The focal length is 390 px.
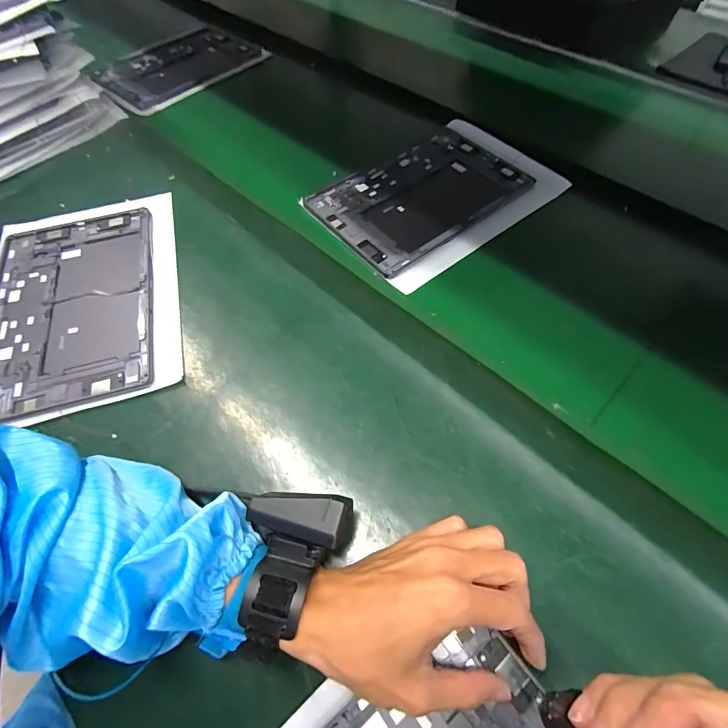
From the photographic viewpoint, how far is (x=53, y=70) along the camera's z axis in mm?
506

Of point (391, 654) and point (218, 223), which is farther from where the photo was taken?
point (218, 223)

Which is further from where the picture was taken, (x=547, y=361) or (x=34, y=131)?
(x=34, y=131)

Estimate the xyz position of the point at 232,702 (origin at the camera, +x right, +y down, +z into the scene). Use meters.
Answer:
(-0.084, 0.218, 0.250)

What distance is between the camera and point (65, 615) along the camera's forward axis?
0.775ft

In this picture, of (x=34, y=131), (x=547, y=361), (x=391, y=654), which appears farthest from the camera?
(x=34, y=131)

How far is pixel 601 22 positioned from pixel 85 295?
3.567ft

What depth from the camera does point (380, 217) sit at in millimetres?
475

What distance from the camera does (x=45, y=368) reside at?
0.372 m

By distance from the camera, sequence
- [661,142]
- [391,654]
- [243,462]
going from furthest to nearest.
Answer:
1. [661,142]
2. [243,462]
3. [391,654]

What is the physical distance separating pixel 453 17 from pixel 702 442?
0.902 m

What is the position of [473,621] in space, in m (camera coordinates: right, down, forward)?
(0.060, 0.141, 0.213)

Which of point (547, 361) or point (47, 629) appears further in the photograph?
point (547, 361)

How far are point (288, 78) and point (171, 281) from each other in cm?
46.1

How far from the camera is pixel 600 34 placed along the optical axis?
838 mm

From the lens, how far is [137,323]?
39.0cm

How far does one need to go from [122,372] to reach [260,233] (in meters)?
0.209

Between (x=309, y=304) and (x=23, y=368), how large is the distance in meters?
0.283

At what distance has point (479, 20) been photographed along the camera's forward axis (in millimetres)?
770

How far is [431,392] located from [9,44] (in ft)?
2.087

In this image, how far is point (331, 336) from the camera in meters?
0.376

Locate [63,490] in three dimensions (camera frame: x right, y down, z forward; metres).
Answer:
(-0.190, 0.080, 0.246)

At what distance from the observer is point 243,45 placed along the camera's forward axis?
0.742m
